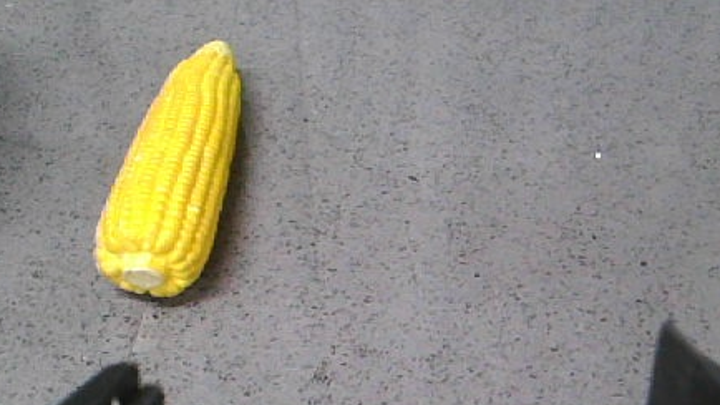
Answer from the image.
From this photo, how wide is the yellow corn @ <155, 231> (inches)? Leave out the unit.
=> 1.9
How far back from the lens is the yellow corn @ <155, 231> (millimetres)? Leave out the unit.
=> 355
